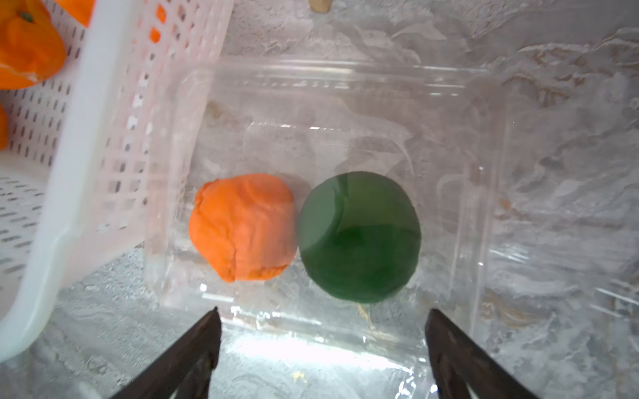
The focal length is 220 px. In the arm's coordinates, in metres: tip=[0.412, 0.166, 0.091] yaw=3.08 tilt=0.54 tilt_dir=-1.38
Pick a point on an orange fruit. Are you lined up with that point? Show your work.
Orange fruit: pixel (243, 228)
Where the gripper would land: (335, 273)
Offset right in the picture ≈ -0.052 m
Offset up in the picture ≈ 0.035 m
Picture right, in the arm's axes = (cos(yaw), sin(yaw)) = (cos(3.08), sin(3.08)) = (-0.998, 0.062)
Picture up, in the arm's axes = (-sin(yaw), cos(yaw)) = (-0.062, -0.998)
Move = offset right × picture right + offset up × picture up = -0.052 × (-0.998, 0.062) + 0.035 × (-0.062, -0.998) = (0.050, -0.038) m
New position = tip + move = (0.412, 0.166) + (0.050, -0.038) = (0.462, 0.128) m
Length of the move = √(0.050² + (-0.038)²) = 0.063 m
Lined up (within 0.02 m)? 0.063 ≥ 0.02, so no
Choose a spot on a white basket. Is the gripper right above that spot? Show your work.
White basket: pixel (87, 138)
Where the gripper would land: (335, 273)
Offset right in the picture ≈ -0.086 m
Offset up in the picture ≈ 0.070 m
Picture right, in the arm's axes = (cos(yaw), sin(yaw)) = (cos(3.08), sin(3.08)) = (-0.998, 0.062)
Picture up, in the arm's axes = (-sin(yaw), cos(yaw)) = (-0.062, -0.998)
Move = offset right × picture right + offset up × picture up = -0.086 × (-0.998, 0.062) + 0.070 × (-0.062, -0.998) = (0.081, -0.075) m
New position = tip + move = (0.412, 0.166) + (0.081, -0.075) = (0.493, 0.091) m
Length of the move = √(0.081² + (-0.075)²) = 0.110 m
Lined up (within 0.02 m)? 0.110 ≥ 0.02, so no
